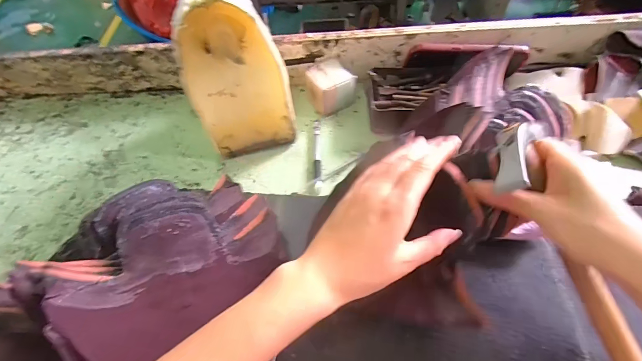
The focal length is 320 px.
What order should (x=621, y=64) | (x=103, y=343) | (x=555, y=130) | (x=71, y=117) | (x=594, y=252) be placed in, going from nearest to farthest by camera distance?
(x=594, y=252), (x=103, y=343), (x=555, y=130), (x=621, y=64), (x=71, y=117)

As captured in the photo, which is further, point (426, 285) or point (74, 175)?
point (74, 175)

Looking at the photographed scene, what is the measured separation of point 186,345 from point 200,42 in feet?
0.91

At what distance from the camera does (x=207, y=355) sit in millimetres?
208

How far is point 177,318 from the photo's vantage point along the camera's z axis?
0.958 ft

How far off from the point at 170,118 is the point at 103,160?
112mm

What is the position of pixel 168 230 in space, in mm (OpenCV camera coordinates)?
(-146, 48, 306)

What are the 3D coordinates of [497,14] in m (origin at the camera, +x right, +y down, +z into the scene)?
(0.791, -0.748, 1.428)

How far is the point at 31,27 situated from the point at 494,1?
8.974 feet

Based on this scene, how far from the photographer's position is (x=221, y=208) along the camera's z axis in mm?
365

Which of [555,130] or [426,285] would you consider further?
[555,130]

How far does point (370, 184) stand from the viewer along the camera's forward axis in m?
0.26

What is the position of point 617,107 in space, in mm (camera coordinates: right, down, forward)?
(401, -99, 430)

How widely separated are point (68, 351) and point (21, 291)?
2.99 inches

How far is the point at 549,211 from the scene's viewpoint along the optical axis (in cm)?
22.7

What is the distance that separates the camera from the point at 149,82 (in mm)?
521

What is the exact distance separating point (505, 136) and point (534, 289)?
0.564 feet

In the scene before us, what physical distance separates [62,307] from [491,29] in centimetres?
57.5

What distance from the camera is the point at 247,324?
21.2 centimetres

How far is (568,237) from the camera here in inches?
8.59

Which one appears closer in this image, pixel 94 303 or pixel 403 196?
pixel 403 196

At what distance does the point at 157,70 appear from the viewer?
503 millimetres

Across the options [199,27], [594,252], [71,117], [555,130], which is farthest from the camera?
[71,117]
